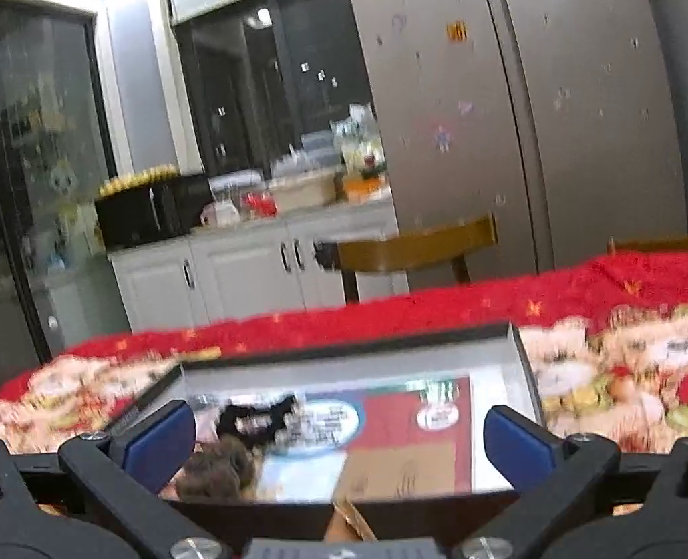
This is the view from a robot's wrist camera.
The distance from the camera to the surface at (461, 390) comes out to 371 mm.
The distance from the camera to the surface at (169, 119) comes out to 2366 mm.
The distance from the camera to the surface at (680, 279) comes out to 476 mm.
